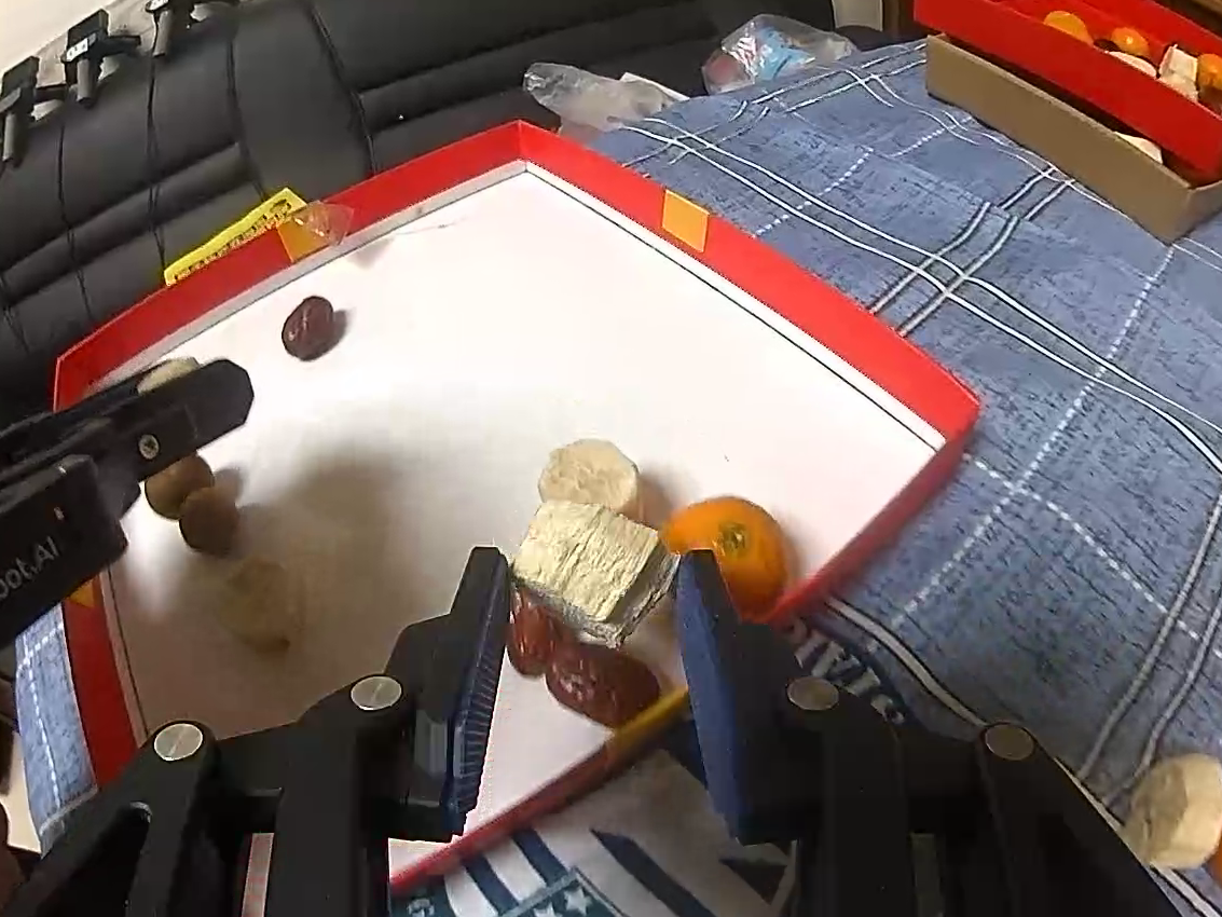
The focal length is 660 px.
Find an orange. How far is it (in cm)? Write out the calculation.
Position in the image: (732, 529)
Opposite edges: (689, 506), (782, 588)
Size in pixels = √((782 - 689)² + (588 - 506)²) = 124 px
Physical size ≈ 3.0 cm
Distance = focal length · physical size / size in pixels = 660 · 3.0 / 124 = 16.0 cm
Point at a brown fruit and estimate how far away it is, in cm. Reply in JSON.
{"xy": [210, 515], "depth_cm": 18.3}
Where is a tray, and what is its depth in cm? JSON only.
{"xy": [529, 295], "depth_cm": 26.0}
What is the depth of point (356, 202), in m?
0.29
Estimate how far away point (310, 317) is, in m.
0.25
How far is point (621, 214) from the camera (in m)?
0.28
